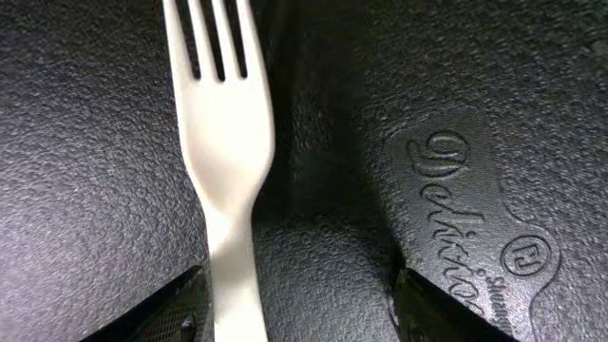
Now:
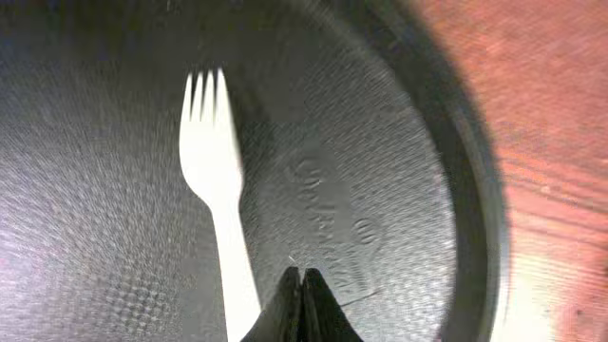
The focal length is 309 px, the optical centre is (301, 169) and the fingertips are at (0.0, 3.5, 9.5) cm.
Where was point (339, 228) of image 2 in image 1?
[482, 250]
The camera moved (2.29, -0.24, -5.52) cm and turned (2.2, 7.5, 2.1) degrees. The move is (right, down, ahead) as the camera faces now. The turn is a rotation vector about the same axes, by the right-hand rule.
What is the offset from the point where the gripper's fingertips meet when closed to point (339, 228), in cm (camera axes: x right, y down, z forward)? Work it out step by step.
Same point in image 1: (482, 250)
Lens distortion: small
With the camera's turn undone = (482, 250) rotated by (-2.2, -7.5, -2.1) degrees = (436, 251)
Disparity in x = 436 − 339 = 97 px
Pixels from centre = 436 − 301 = 135 px
Depth = (focal length × move right − pixels from centre × move ahead) ÷ disparity = (309 × 2.29 − 135 × (-5.52)) ÷ 97 = (707.61 − (-745.2)) ÷ 97 = 1452.81 ÷ 97 = 15.0 cm
Right of the camera = (x − centre x) × depth ÷ focal length = (339 − 301) × 15.0 ÷ 309 = 1.8 cm
Down from the camera = (y − centre y) × depth ÷ focal length = (228 − 169) × 15.0 ÷ 309 = 2.9 cm
Offset = (right, down, depth) − fingertips = (1.8, 2.9, 15.0) − (0.0, 3.5, 9.5) = (1.8, -0.6, 5.5) cm
If I closed now, would that point be between the fingertips? no
